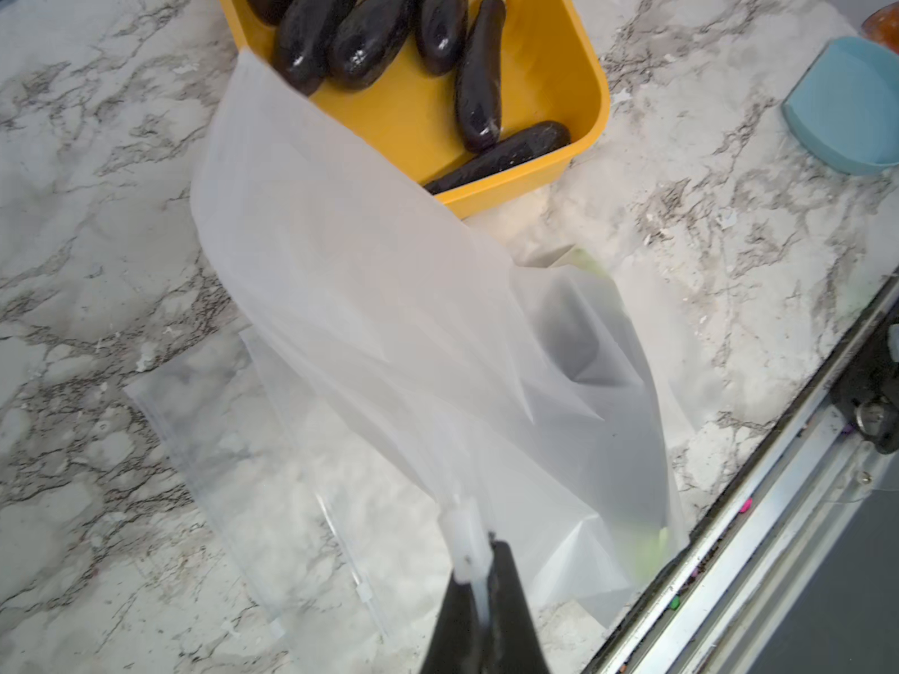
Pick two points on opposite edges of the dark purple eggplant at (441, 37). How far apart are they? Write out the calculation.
True span ≈ 4.3 cm
Edges: (416, 37), (465, 37)
Span in pixels = 465 − 416 = 49 px
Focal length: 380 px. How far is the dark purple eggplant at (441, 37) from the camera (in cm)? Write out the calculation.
Depth = focal length × true span / span in pixels = 380 × 4.3 / 49 = 33.3 cm
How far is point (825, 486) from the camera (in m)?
0.341
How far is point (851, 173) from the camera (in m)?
0.396
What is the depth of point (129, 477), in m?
0.276
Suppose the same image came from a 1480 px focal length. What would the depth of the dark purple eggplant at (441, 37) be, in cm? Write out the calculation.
Depth = focal length × true span / span in pixels = 1480 × 4.3 / 49 = 129.9 cm
